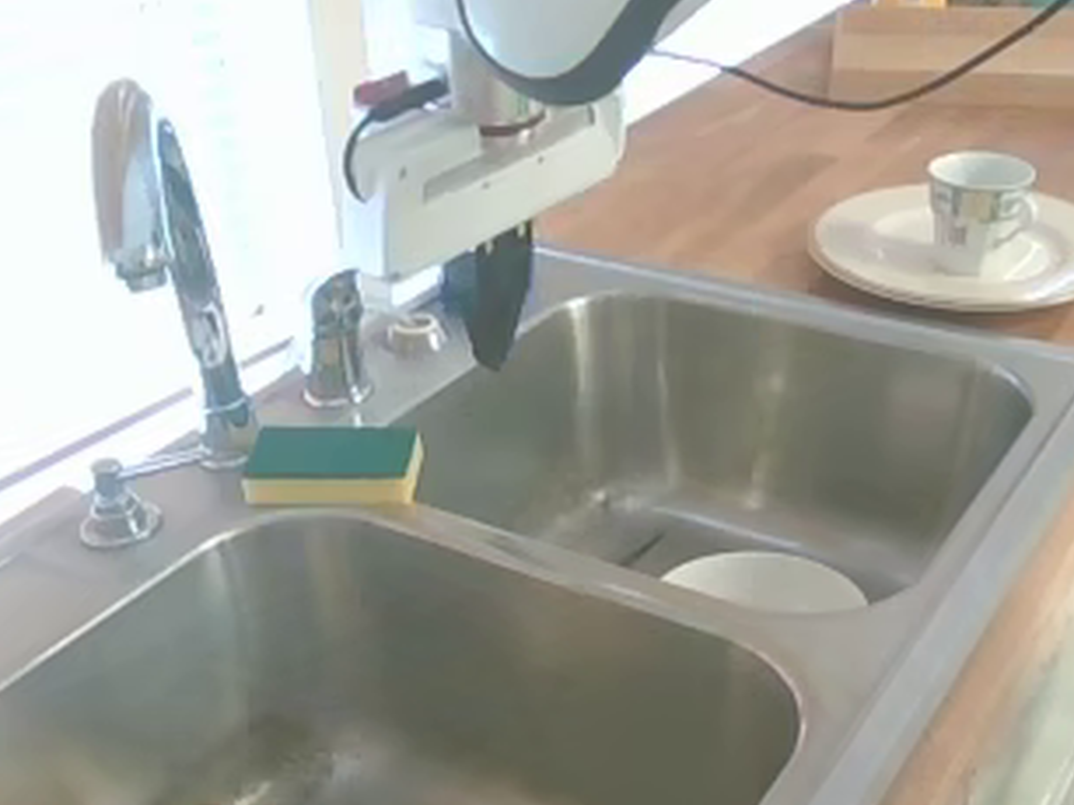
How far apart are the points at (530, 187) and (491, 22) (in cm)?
20.8
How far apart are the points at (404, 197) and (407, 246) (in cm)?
2.8
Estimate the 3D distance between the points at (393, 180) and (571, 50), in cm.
15.7
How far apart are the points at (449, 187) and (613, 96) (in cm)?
13.0
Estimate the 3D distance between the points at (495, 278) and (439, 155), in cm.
10.6
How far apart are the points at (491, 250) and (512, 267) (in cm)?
2.5
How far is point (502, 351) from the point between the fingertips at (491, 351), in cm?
1.4
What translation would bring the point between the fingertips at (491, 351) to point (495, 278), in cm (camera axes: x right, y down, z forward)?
0.5, -3.7, -4.9
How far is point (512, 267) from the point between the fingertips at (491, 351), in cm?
6.3
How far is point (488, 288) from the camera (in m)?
0.82
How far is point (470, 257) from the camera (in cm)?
79.8
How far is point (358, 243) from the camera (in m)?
0.73
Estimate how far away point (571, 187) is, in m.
0.82
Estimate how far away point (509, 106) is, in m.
0.72
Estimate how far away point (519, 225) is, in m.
0.81
